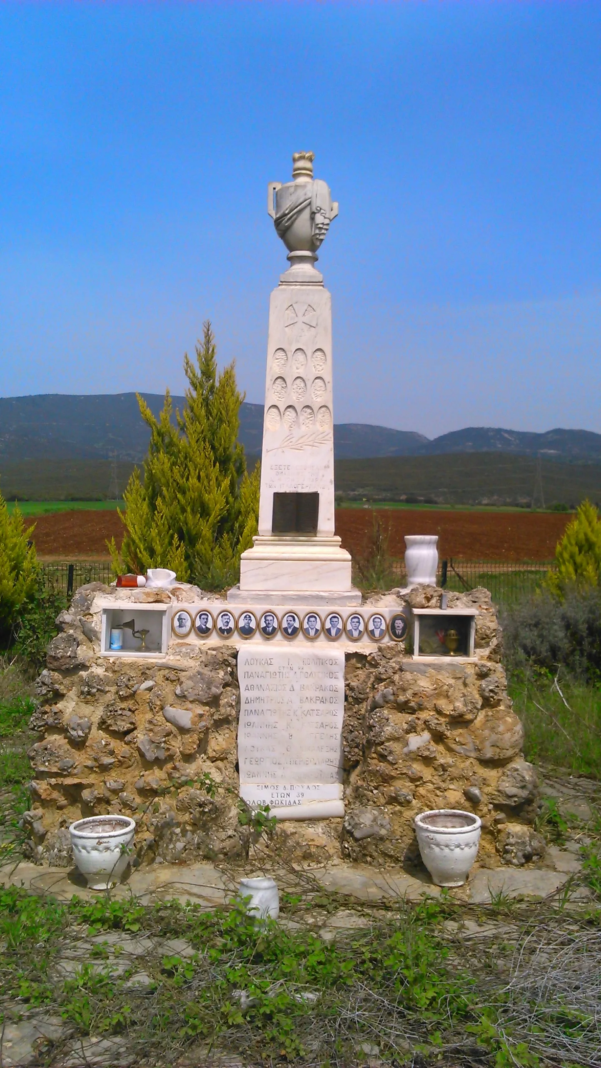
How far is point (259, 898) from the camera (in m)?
4.19
